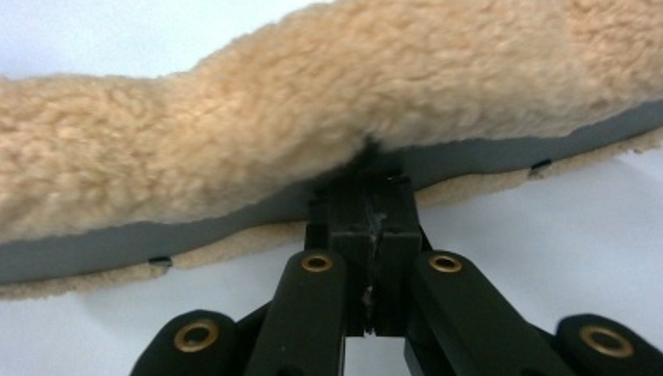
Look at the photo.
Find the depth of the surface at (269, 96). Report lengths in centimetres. 7.2 centimetres
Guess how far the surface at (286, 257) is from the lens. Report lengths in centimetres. 17.4 centimetres
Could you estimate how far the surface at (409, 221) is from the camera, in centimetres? 8.1 centimetres
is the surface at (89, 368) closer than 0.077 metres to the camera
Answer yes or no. no
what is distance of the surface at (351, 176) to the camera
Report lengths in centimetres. 9.9 centimetres
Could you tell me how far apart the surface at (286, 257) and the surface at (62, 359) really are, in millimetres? 105 millimetres
